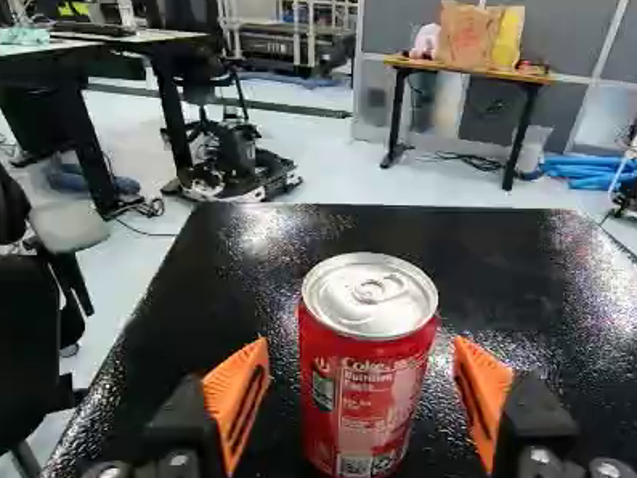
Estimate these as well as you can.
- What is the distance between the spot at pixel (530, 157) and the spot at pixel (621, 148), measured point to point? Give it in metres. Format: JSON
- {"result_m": 0.688}
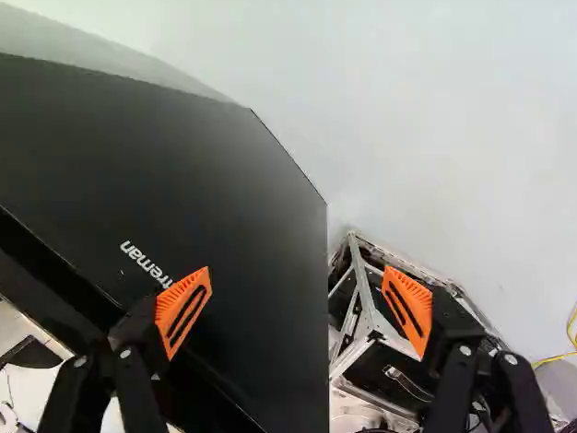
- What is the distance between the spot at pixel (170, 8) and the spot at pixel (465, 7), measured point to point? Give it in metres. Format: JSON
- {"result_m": 0.937}
